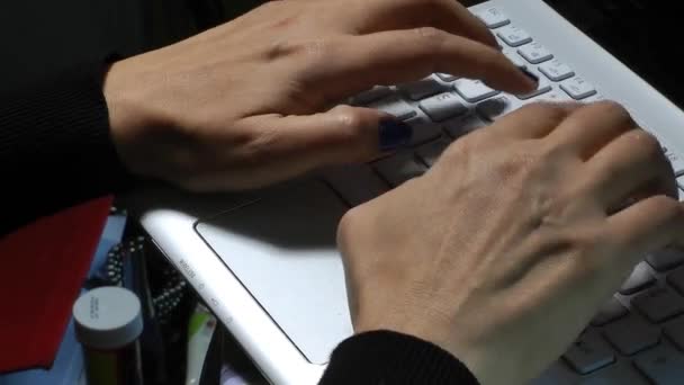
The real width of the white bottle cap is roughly 35 millimetres.
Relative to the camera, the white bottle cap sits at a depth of 793 millimetres.
